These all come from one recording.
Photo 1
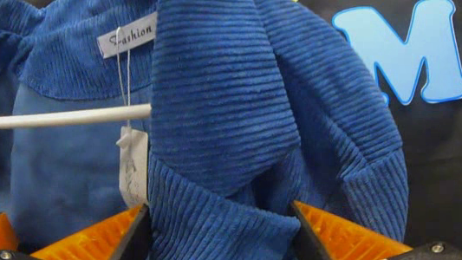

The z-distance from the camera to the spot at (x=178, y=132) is 4 inches.
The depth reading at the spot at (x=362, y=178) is 5 inches.
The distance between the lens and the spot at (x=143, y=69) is 6 inches.
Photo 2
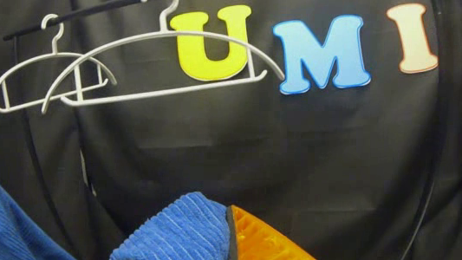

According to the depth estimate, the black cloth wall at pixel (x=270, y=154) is 38 inches from the camera.
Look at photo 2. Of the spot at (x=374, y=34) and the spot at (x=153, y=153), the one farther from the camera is the spot at (x=153, y=153).
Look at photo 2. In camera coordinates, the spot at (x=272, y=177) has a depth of 38 inches.
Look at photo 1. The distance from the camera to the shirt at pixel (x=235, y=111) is 4 inches.
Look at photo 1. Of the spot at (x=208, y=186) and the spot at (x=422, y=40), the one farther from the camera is the spot at (x=422, y=40).
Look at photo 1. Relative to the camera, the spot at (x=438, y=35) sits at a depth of 19 inches.
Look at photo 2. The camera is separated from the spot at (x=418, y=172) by 34 inches.
